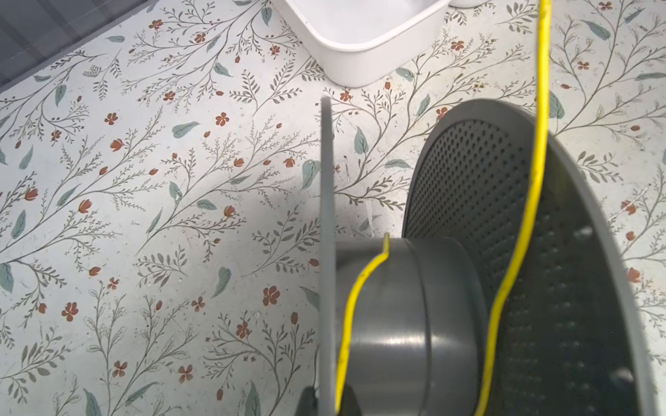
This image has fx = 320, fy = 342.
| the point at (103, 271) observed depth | 311 millimetres |
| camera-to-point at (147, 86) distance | 402 millimetres |
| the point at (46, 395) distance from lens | 271 millimetres |
